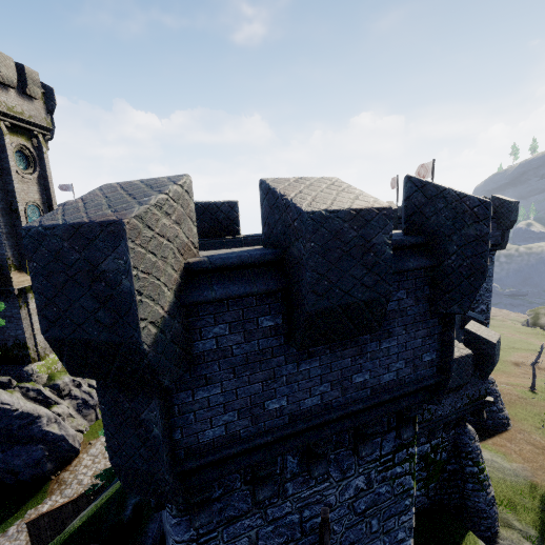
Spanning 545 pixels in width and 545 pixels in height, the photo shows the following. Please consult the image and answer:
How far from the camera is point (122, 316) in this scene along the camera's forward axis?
320cm

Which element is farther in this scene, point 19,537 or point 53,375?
point 53,375

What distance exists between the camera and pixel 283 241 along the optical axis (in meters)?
4.38

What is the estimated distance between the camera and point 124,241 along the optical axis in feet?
10.0

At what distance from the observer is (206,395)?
4146 mm

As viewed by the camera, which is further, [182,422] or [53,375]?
[53,375]

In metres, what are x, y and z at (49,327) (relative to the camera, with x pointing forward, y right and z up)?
(3.56, -2.39, -0.60)

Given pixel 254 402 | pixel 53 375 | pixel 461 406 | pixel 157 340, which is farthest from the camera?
pixel 53 375

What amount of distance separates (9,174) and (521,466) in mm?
36948

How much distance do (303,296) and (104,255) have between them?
2.20m

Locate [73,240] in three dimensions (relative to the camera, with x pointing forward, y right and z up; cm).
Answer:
(325, -192, 30)

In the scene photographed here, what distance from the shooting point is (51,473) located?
2059 centimetres

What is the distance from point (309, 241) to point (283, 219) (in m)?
0.57

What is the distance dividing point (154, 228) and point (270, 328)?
196cm

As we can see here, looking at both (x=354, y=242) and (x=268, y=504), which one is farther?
(x=268, y=504)

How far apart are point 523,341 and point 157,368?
63.7 metres

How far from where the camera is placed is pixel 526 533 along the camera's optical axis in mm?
15659

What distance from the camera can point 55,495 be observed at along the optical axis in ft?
64.2

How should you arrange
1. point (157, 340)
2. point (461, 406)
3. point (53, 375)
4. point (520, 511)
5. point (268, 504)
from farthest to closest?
point (53, 375) → point (520, 511) → point (461, 406) → point (268, 504) → point (157, 340)

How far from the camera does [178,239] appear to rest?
12.4 ft

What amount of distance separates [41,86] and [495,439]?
41.0 meters

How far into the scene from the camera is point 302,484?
220 inches

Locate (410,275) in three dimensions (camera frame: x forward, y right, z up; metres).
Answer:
(5.42, 2.22, -0.05)
